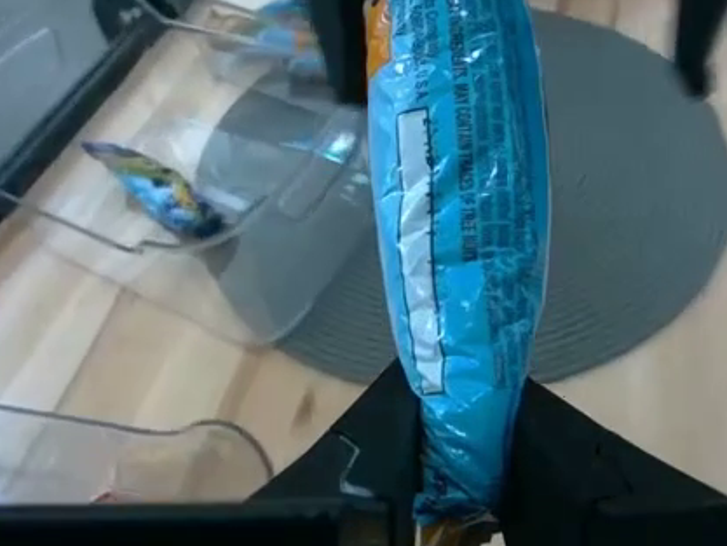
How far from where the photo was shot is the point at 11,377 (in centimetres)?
34.9

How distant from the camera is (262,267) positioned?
0.37 m

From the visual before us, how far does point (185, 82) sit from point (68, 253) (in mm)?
191

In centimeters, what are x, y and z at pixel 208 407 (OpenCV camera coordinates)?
(-8.5, 7.4, 31.5)

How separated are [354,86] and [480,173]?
0.05 m

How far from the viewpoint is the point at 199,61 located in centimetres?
52.5

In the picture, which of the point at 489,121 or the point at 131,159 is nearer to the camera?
the point at 489,121

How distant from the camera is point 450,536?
0.08 m

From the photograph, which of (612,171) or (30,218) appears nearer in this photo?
(612,171)

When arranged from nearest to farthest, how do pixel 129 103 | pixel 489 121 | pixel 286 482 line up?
pixel 286 482 < pixel 489 121 < pixel 129 103

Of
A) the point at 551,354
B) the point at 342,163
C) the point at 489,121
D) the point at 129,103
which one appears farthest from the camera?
the point at 129,103

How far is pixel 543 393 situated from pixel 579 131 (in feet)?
1.18

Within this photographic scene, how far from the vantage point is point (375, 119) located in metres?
0.10

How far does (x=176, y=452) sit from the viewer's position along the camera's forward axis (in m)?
0.30

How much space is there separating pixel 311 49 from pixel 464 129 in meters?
0.46

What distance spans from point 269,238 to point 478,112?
303 mm

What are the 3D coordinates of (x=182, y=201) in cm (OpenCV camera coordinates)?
(-11.7, -4.6, 37.6)

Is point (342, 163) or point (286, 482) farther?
point (342, 163)

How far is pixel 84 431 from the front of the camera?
12.55 inches

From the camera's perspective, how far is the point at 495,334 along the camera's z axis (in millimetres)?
81

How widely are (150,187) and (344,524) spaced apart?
396 mm

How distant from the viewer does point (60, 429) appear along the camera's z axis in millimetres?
322

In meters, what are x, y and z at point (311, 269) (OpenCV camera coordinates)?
(-0.032, -0.002, 0.361)
